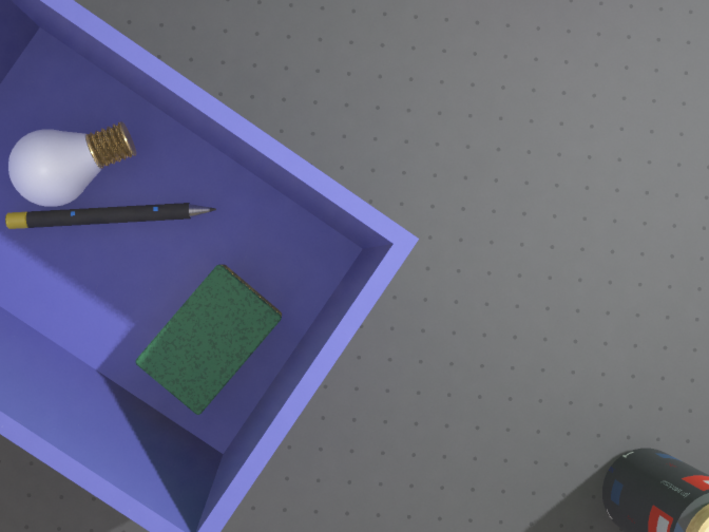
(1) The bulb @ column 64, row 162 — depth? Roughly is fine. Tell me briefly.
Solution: Around 49 cm.
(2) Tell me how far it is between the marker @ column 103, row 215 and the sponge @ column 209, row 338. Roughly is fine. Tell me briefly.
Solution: Close to 12 cm.
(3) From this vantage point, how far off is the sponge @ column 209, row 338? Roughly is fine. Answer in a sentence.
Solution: The sponge @ column 209, row 338 sits about 51 cm away.
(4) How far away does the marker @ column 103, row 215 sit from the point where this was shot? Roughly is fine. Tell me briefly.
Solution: 53 cm from the camera.
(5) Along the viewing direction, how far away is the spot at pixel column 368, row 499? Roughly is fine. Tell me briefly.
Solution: Approximately 56 cm.
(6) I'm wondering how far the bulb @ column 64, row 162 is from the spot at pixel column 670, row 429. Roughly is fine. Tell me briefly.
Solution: approx 48 cm
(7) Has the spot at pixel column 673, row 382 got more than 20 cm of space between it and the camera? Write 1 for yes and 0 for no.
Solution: 1
